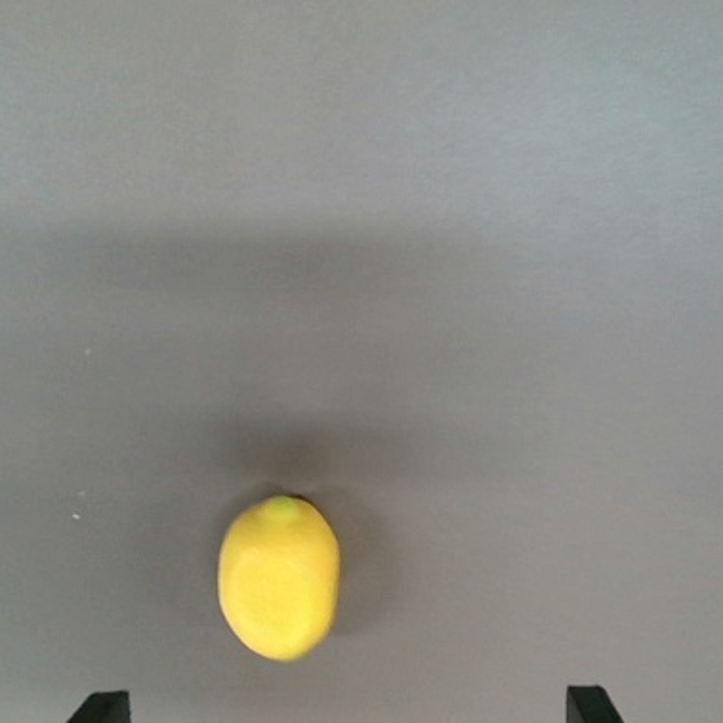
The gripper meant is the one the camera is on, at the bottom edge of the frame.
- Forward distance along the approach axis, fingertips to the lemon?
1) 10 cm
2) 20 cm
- 2
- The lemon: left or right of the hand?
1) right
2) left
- 2
